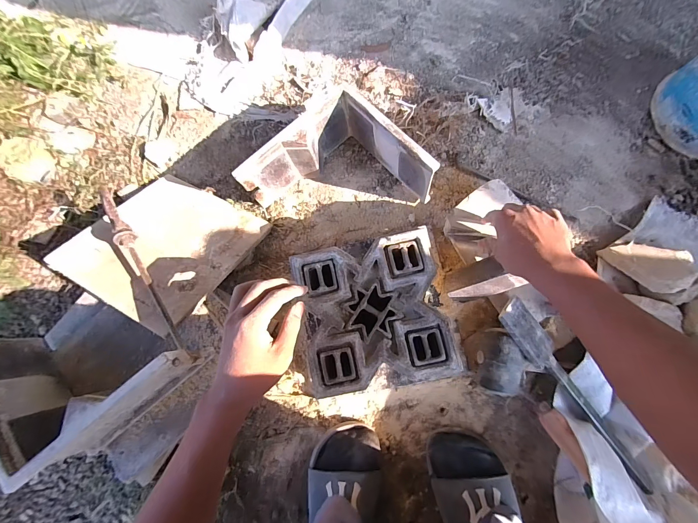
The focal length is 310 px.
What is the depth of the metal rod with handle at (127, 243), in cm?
45.6
